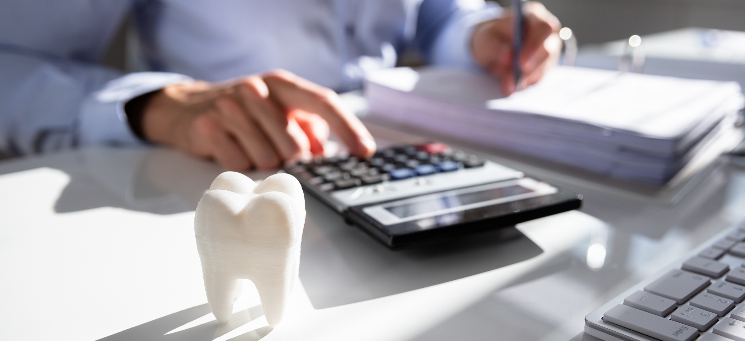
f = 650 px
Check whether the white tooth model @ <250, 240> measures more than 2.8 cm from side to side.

yep

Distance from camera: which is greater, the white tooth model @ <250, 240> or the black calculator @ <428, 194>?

Farther: the black calculator

